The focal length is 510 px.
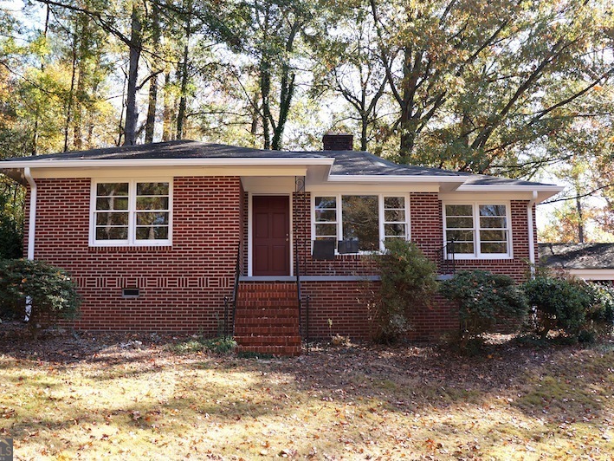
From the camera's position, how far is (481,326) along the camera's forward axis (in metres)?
8.72

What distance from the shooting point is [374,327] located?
10.0 m

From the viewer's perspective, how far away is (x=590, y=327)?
374 inches

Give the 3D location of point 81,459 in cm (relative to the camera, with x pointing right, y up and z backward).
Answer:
(-192, -195, -430)

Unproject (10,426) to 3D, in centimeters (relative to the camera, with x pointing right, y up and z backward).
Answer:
(-277, -184, -470)

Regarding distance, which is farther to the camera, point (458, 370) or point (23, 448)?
point (458, 370)

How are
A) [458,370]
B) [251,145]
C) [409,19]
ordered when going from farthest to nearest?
[251,145] → [409,19] → [458,370]

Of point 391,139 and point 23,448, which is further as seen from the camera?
point 391,139

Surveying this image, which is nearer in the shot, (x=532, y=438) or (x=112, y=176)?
(x=532, y=438)

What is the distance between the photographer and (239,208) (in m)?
10.4

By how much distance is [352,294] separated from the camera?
10477mm

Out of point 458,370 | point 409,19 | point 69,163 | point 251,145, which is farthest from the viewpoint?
point 251,145

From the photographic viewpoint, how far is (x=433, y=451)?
17.7 feet

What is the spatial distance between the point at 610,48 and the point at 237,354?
1731 cm

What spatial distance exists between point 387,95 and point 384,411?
19.6 metres

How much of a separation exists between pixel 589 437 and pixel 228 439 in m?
4.33

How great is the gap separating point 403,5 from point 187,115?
1080 cm

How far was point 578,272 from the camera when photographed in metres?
16.6

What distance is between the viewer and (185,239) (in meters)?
10.3

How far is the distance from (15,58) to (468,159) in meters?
18.1

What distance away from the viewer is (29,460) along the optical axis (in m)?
4.14

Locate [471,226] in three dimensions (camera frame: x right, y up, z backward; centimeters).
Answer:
(413, 10, -1297)

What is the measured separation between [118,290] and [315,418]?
19.1 ft
